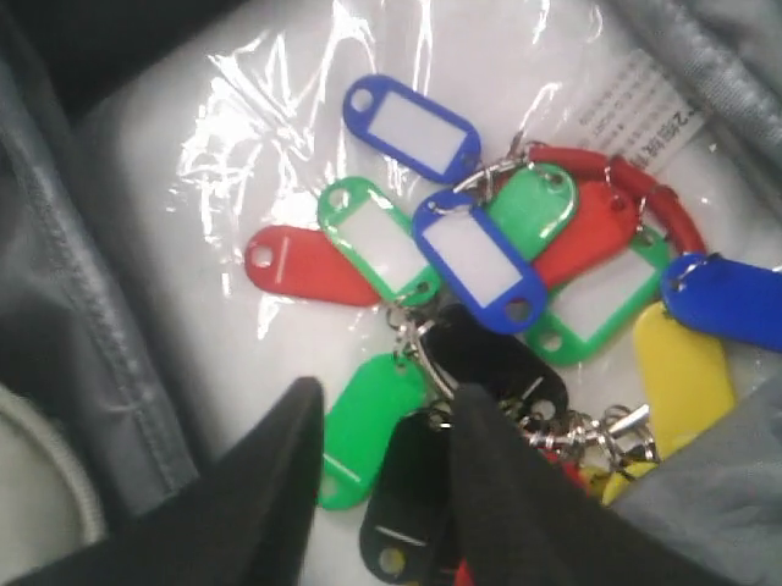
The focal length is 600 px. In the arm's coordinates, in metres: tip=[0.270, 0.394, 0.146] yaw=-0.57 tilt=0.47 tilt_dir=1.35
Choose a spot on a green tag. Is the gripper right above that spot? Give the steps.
Green tag: at (365, 427)
Where the gripper would land: (414, 394)
Gap right in the picture ≈ -0.013 m
Gap up in the picture ≈ -0.009 m
Picture right, in the arm's axes = (cos(yaw), sin(yaw)) = (cos(-0.57), sin(-0.57)) = (0.842, -0.540)
Picture up, in the arm's axes = (-sin(yaw), cos(yaw)) = (0.540, 0.842)
Move = gap right × picture right + gap up × picture up = -0.013 × (0.842, -0.540) + (-0.009) × (0.540, 0.842) = (-0.016, -0.001) m
New position = tip + move = (0.270, 0.394) + (-0.016, -0.001) = (0.254, 0.393) m
Distance to move = √((-0.016)² + (-0.001)²) = 0.016 m
Lined up (within 0.02 m)? 0.016 < 0.02, so yes
